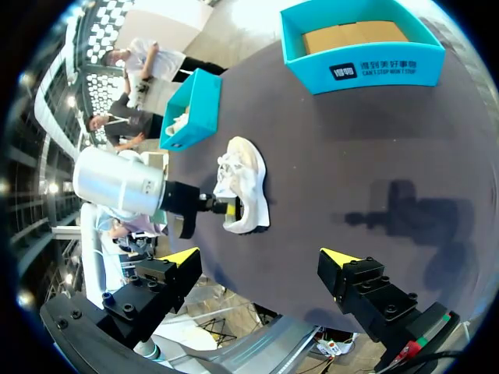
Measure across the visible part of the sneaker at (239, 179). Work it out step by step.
Physical size ≈ 27.3 cm
Endpoints: (236, 136), (243, 233)
Size in pixels = √((243 - 236)² + (233 - 136)²) = 97 px
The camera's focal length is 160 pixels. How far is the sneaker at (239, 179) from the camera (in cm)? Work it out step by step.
Distance = focal length · physical size / size in pixels = 160 · 27.3 / 97 = 45.0 cm
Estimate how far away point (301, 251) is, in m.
0.393
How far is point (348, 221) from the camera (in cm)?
32.2
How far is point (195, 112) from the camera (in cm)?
53.9
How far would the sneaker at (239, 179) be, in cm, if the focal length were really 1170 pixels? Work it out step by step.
Distance = focal length · physical size / size in pixels = 1170 · 27.3 / 97 = 329.3 cm
